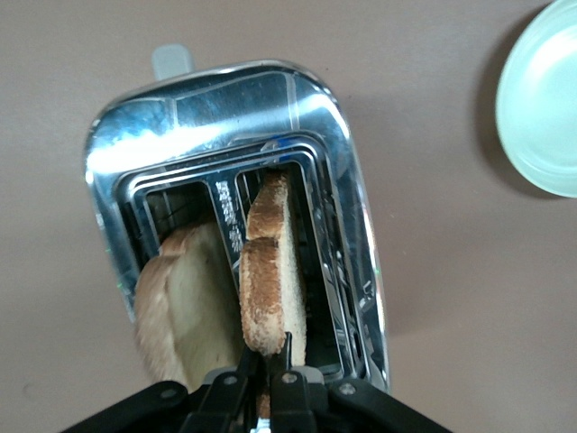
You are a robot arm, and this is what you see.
Where in the image can you see a bread slice?
Answer:
column 271, row 271
